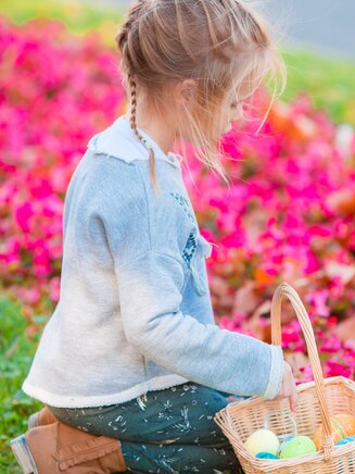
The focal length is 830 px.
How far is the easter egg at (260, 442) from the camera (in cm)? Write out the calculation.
Edges: (244, 443), (280, 443)
Actual span ≈ 10.5 cm
Apparent span = 280 − 244 = 36 px
Distance = focal length × actual span ÷ apparent span = 830 × 10.5 ÷ 36 = 242.1 cm
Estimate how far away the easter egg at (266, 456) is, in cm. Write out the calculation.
Edges: (255, 455), (278, 456)
Actual span ≈ 6.6 cm
Apparent span = √((278 − 255)² + (456 − 455)²) = 23 px
Distance = focal length × actual span ÷ apparent span = 830 × 6.6 ÷ 23 = 238.2 cm
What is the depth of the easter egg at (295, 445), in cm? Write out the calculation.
Edges: (279, 454), (316, 447)
Actual span ≈ 11.0 cm
Apparent span = √((316 − 279)² + (454 − 447)²) = 38 px
Distance = focal length × actual span ÷ apparent span = 830 × 11.0 ÷ 38 = 240.3 cm
